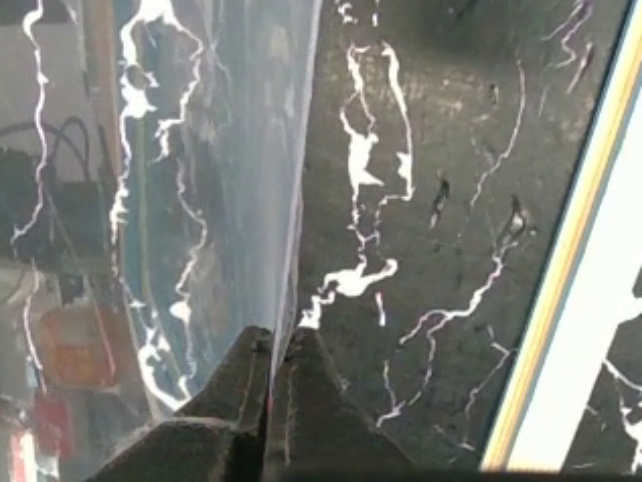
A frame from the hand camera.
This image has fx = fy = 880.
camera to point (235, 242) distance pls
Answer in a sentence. Point (235, 242) sits about 10.4 inches away.
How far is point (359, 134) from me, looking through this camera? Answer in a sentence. I'd estimate 9.5 inches.
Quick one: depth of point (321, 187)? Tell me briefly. Depth: 9.8 inches.
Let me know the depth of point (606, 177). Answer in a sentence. Its depth is about 9.1 inches.
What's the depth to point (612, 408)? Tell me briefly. About 10.4 inches.
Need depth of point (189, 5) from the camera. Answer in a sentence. The camera is 9.2 inches from point (189, 5).
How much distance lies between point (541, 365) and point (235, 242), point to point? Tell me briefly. Straight line: 3.8 inches.
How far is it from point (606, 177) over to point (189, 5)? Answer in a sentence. My estimate is 4.7 inches.
